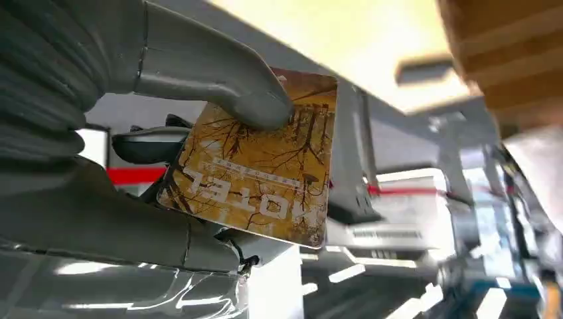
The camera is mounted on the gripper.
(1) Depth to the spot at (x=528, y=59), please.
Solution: 0.156 metres
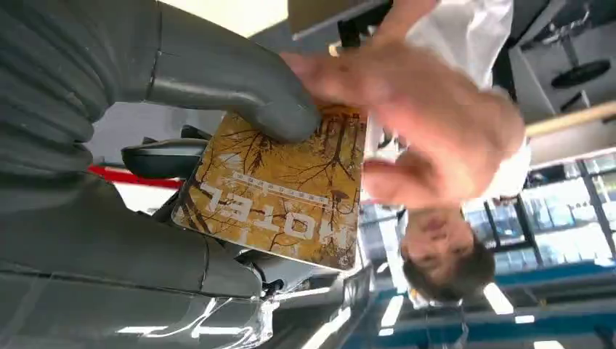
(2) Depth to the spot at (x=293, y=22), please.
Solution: 0.262 metres
